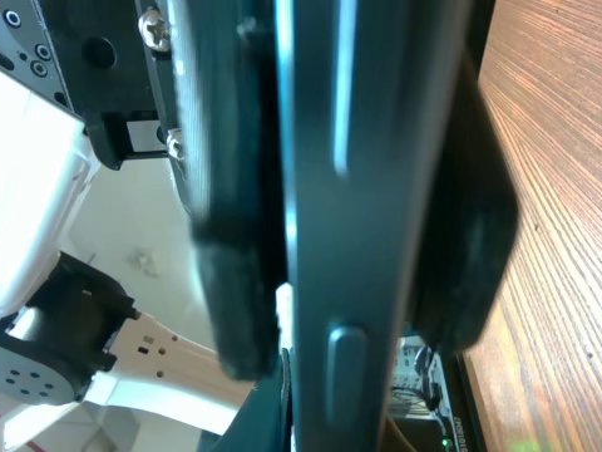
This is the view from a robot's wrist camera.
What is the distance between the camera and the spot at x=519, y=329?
0.315 m
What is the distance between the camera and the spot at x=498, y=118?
0.374 m
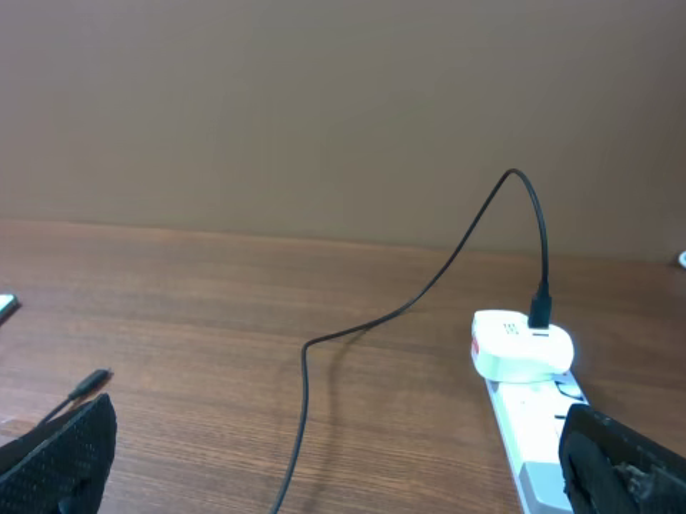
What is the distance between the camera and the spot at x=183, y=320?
0.459 m
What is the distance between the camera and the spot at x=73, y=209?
0.697 m
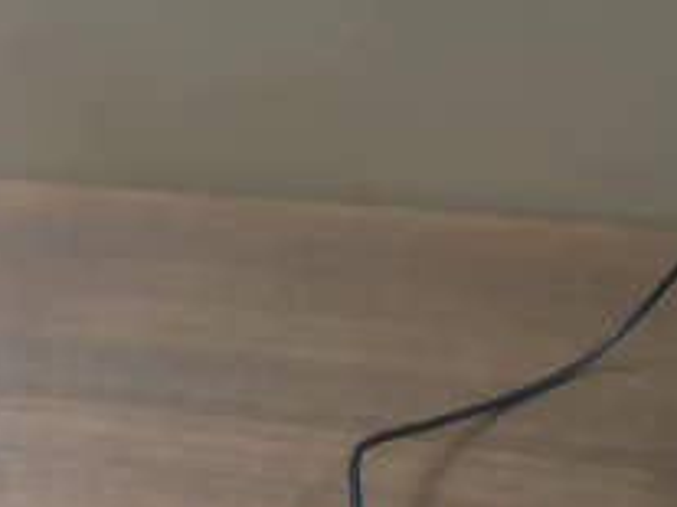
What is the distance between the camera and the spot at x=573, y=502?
0.389 m
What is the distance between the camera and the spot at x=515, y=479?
0.403 m
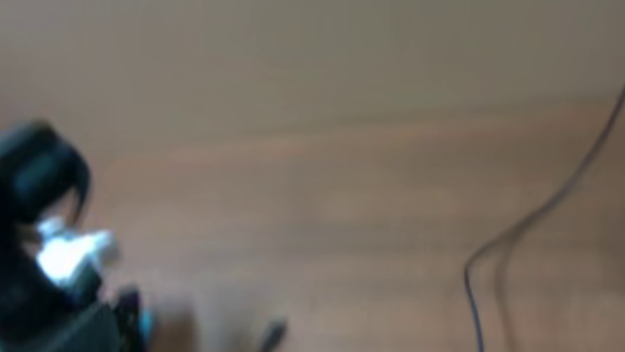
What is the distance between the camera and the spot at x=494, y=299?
0.439 m
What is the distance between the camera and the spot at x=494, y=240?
0.490 m
